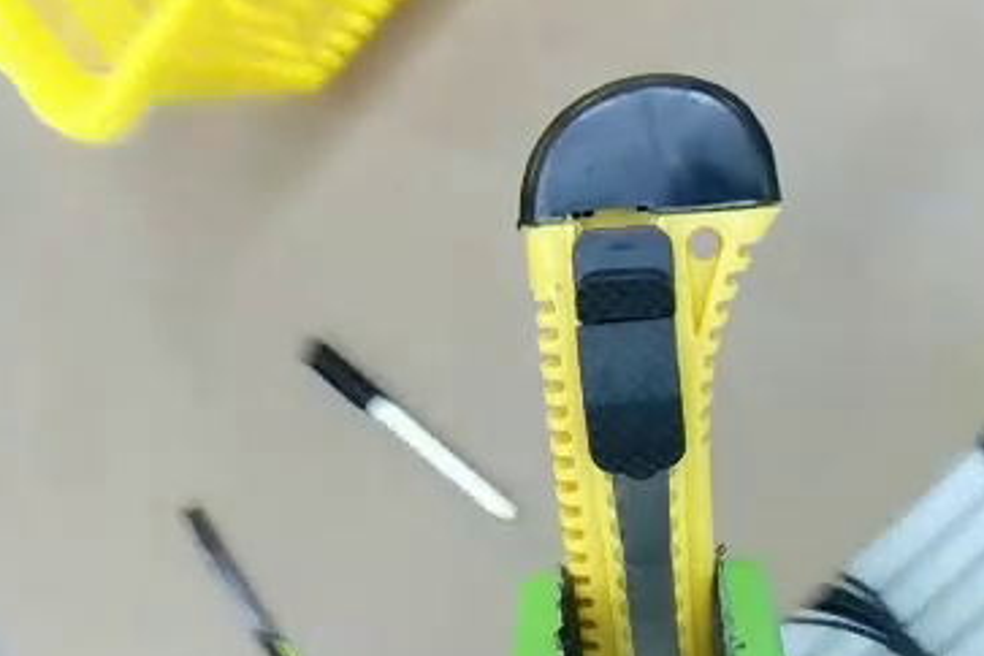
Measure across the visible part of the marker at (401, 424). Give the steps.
Physical size ≈ 13.9 cm
Edge pixels: (308, 349), (513, 513)
Size in the image = √((513 - 308)² + (513 - 349)²) = 263 px
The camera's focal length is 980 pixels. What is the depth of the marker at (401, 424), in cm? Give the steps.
Distance from the camera = focal length · physical size / size in the image = 980 · 13.9 / 263 = 51.8 cm
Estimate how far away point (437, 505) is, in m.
0.51
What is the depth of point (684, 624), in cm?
13.6
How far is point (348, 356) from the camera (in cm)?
51.3
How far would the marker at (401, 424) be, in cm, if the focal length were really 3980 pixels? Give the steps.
Distance from the camera = focal length · physical size / size in the image = 3980 · 13.9 / 263 = 210.3 cm
